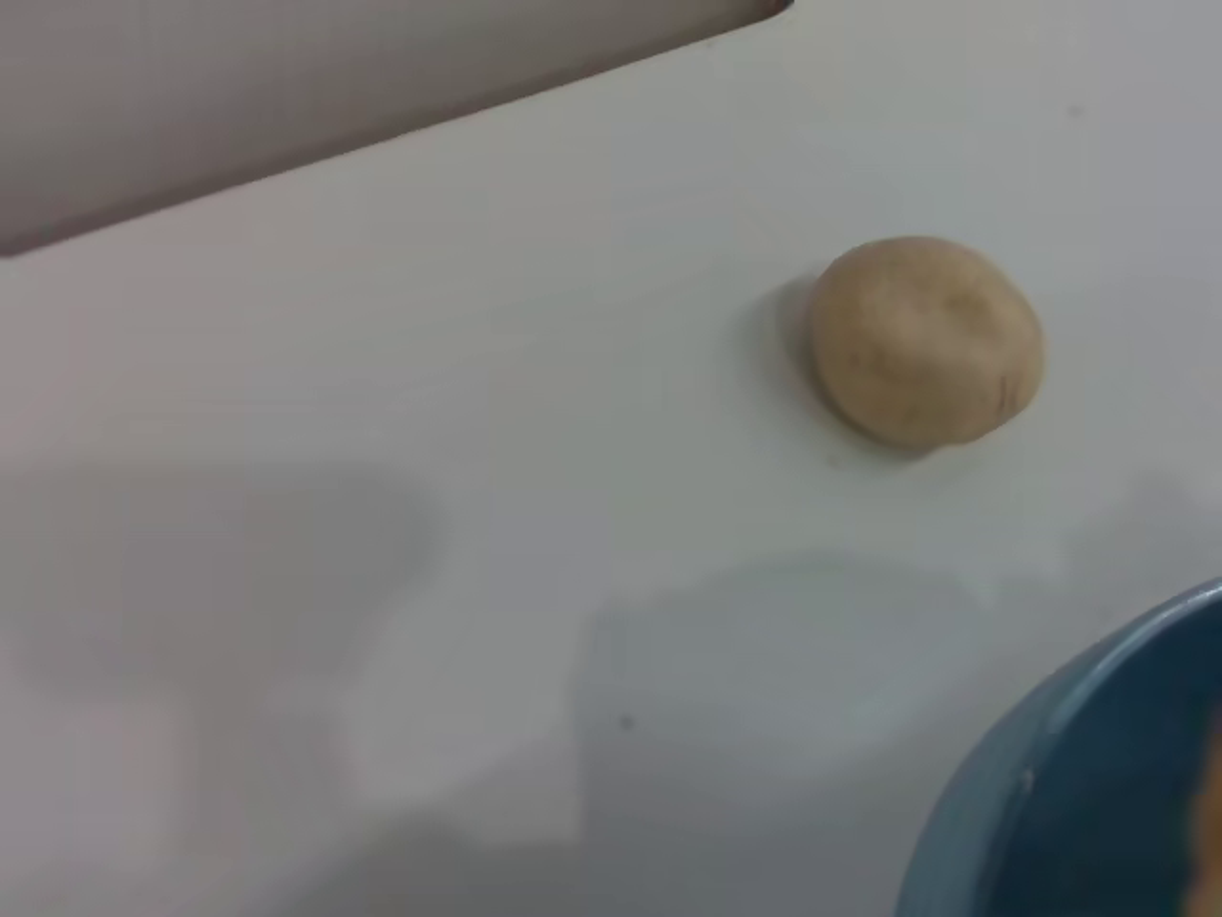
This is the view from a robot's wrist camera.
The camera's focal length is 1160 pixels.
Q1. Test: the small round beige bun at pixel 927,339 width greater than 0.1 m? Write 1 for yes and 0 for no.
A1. 0

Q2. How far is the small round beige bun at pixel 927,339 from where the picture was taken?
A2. 304 mm

